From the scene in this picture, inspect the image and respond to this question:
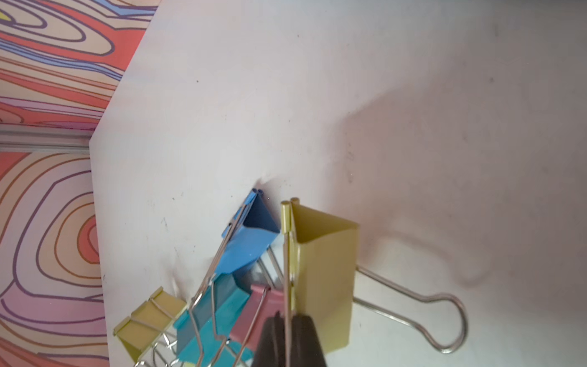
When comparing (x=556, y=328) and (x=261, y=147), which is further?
(x=261, y=147)

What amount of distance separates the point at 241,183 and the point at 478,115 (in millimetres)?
147

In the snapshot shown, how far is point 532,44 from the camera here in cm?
8.8

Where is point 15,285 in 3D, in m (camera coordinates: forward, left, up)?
(0.467, 0.456, -0.155)

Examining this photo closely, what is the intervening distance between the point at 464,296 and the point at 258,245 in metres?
0.108

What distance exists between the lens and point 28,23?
0.318m

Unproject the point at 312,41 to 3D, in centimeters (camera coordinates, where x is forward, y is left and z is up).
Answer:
(15.1, -1.0, 7.3)

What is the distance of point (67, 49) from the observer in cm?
36.1

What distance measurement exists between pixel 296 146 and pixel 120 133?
34.6 cm

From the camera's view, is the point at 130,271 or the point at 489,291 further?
the point at 130,271

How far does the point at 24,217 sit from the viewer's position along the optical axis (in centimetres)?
49.7

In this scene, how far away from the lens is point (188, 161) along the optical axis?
258mm

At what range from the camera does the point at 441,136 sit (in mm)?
109

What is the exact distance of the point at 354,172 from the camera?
0.136 meters

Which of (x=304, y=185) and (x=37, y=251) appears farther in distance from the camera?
(x=37, y=251)

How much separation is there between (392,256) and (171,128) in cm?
24.3

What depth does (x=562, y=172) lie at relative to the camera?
8.6cm
